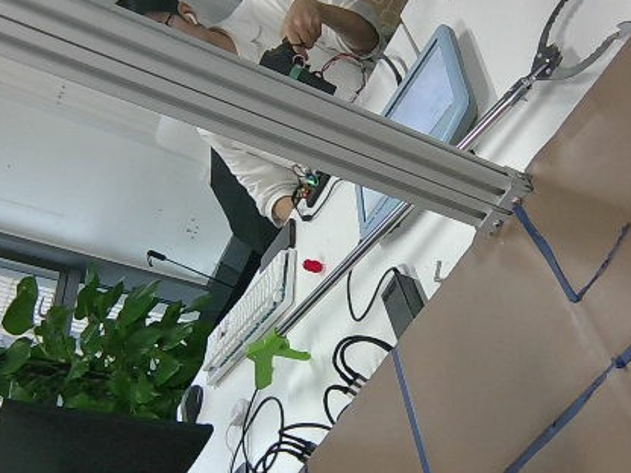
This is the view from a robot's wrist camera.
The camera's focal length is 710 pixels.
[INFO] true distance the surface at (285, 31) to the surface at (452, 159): 868 mm
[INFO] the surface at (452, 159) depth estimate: 639 mm
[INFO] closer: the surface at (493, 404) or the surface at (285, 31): the surface at (493, 404)
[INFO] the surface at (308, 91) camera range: 594 mm
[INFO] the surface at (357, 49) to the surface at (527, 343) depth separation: 989 mm
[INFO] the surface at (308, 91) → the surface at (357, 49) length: 1069 mm
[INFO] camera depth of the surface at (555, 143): 661 mm
